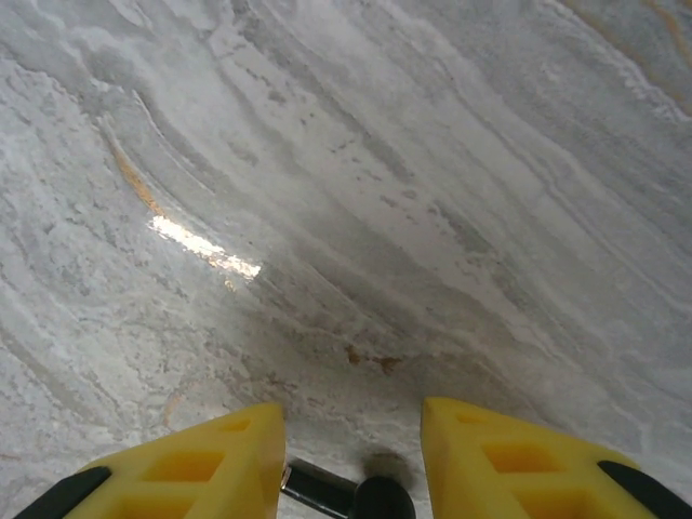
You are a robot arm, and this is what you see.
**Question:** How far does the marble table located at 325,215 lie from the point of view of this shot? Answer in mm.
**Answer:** Close to 82 mm.

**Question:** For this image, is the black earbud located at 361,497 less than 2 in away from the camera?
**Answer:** no

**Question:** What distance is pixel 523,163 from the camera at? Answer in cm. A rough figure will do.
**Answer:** It's 7 cm away.

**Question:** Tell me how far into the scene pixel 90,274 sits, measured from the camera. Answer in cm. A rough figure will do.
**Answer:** Looks like 9 cm.

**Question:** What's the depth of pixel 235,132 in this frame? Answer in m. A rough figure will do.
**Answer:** That's 0.08 m.

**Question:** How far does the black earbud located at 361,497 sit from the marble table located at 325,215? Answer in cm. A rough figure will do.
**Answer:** 6 cm or so.

